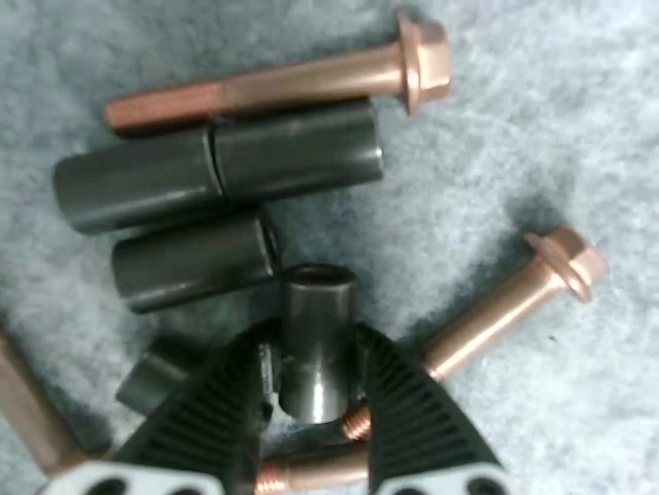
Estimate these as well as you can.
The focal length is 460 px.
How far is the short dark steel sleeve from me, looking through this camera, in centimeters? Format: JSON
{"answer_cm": 9.8}
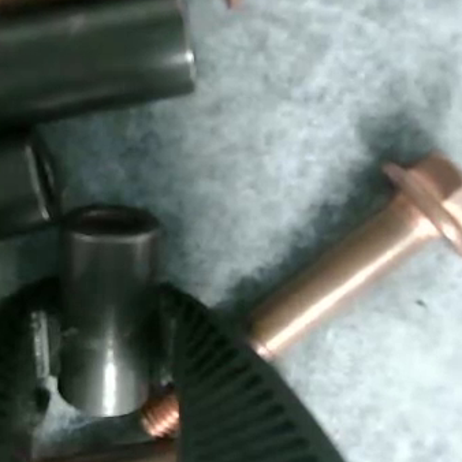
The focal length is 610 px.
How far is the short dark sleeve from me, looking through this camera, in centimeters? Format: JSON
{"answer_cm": 10.0}
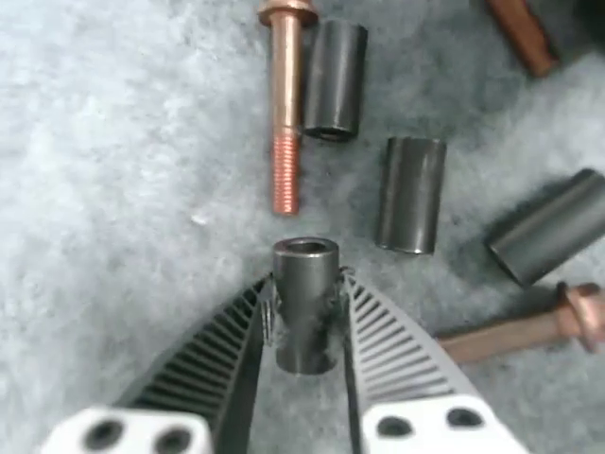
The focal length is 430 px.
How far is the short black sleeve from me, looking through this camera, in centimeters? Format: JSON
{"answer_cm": 11.5}
